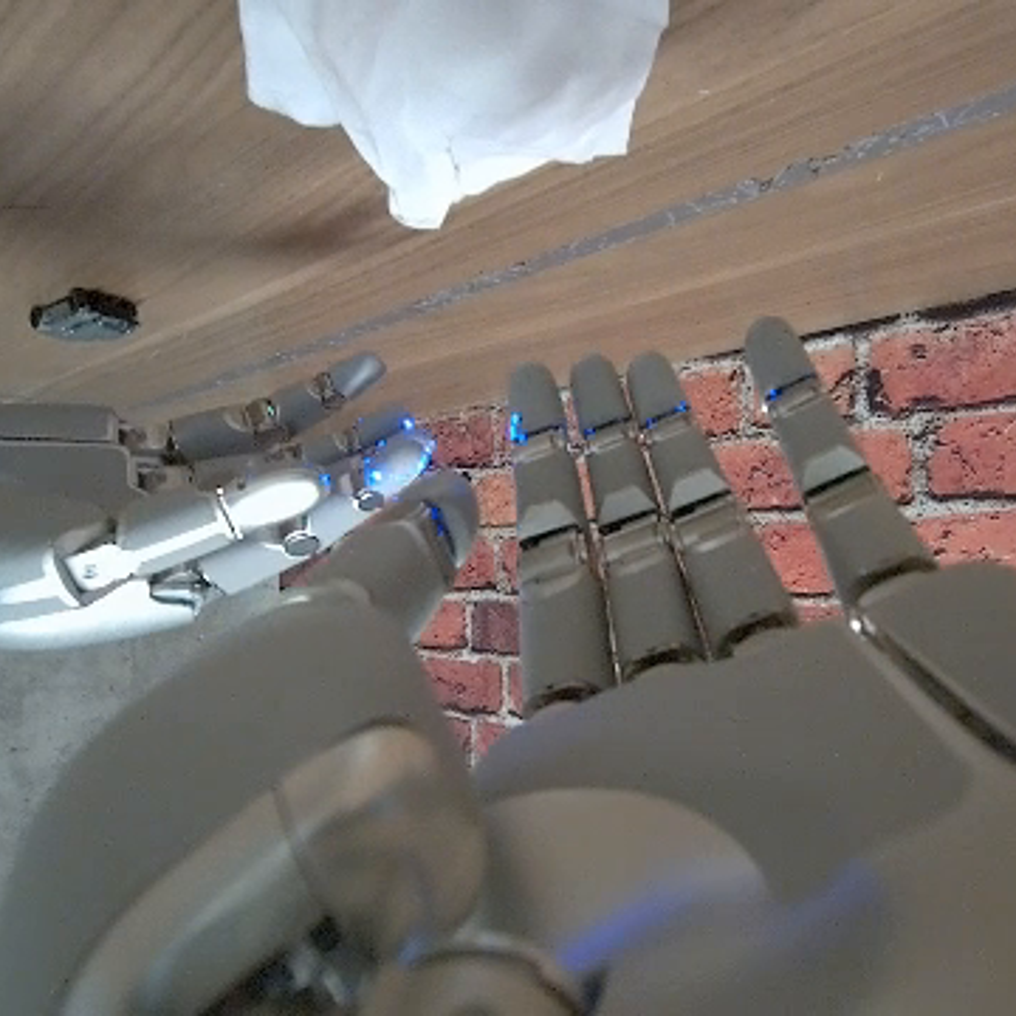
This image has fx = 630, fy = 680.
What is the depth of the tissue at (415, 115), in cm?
21.8
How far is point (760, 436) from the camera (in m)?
0.563
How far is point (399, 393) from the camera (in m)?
0.624
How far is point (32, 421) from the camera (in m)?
0.243
